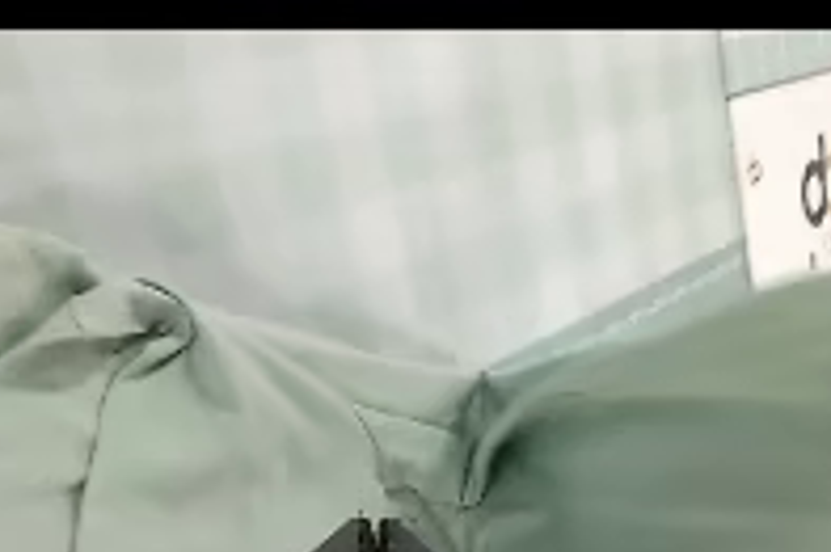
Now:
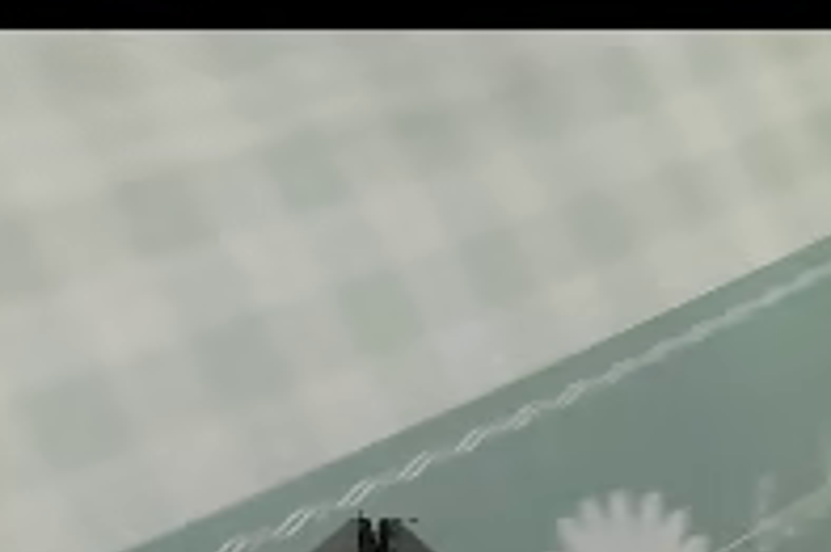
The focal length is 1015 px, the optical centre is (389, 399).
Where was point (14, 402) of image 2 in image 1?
out of view
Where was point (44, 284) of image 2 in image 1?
out of view
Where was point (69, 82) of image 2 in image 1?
out of view
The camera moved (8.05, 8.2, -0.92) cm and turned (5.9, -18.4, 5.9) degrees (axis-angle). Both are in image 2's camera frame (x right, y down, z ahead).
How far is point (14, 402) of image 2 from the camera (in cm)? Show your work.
Match in image 1: out of view, so can't triangulate
Depth by eye: about 40.5 cm
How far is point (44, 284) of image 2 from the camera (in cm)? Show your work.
Match in image 1: out of view, so can't triangulate
Depth by eye: about 42.0 cm
